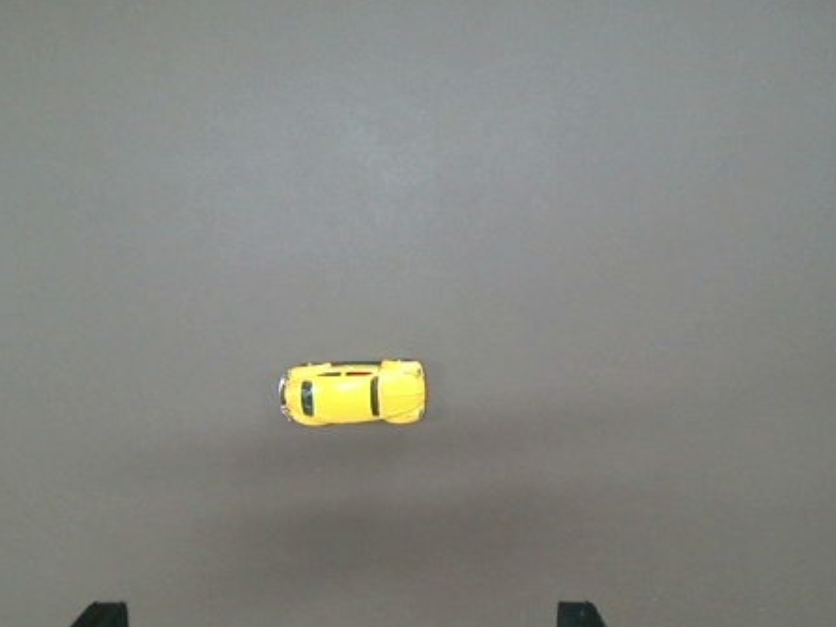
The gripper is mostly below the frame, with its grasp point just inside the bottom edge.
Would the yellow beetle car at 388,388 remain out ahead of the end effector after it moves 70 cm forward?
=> No.
